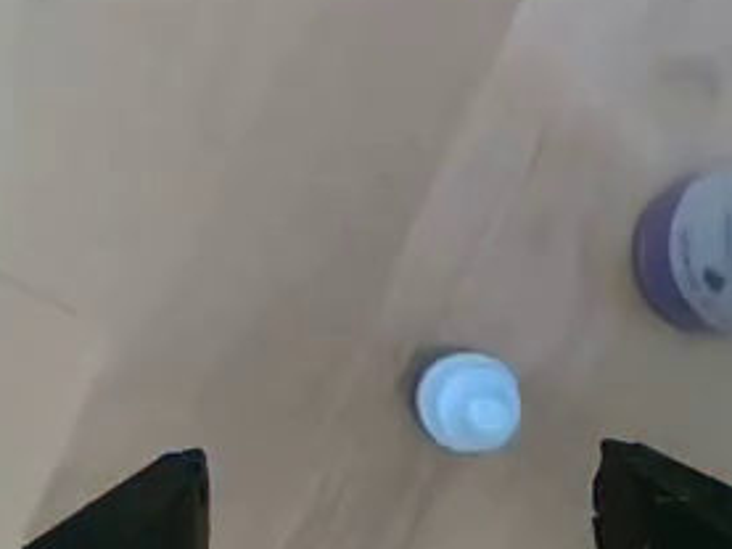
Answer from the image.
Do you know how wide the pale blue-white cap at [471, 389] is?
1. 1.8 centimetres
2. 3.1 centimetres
1. 1.8 centimetres
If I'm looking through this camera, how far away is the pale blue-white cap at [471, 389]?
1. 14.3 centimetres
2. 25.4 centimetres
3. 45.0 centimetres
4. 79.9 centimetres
1. 14.3 centimetres
